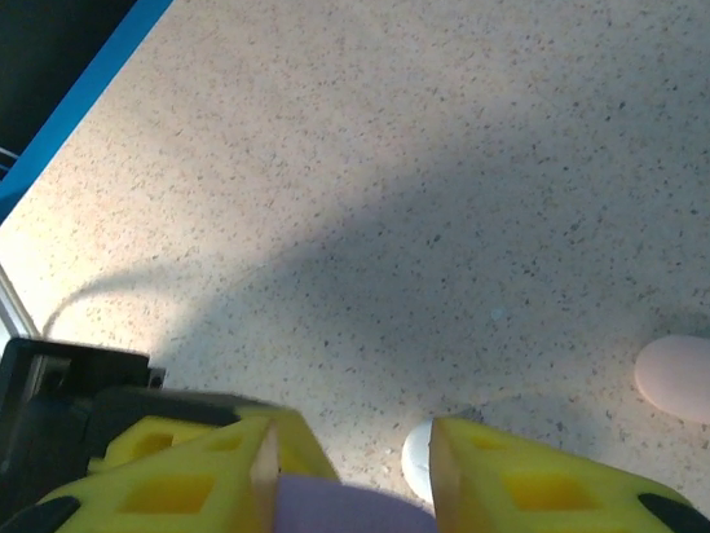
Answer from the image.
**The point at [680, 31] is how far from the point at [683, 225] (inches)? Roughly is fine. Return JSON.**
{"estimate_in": 5}

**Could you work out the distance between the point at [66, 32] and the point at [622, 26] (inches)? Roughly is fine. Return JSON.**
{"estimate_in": 21}

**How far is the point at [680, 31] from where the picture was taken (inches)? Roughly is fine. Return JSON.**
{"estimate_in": 12}

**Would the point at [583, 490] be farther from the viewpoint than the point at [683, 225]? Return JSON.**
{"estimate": false}

